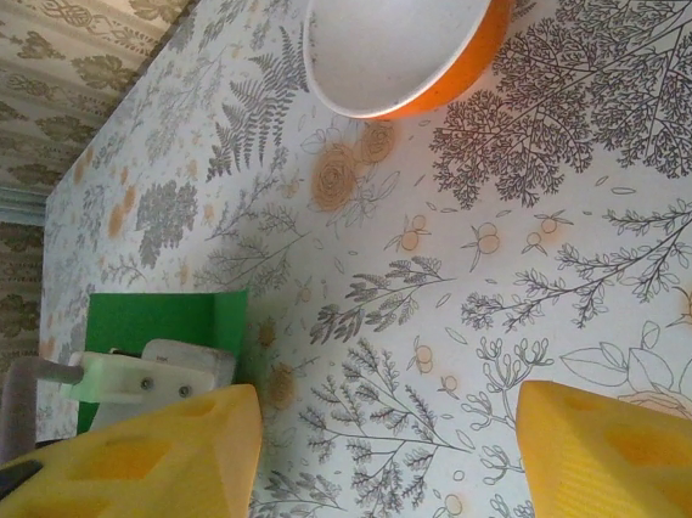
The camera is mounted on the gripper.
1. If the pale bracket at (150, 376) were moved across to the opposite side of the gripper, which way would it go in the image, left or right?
right
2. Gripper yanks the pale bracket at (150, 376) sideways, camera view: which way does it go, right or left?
right
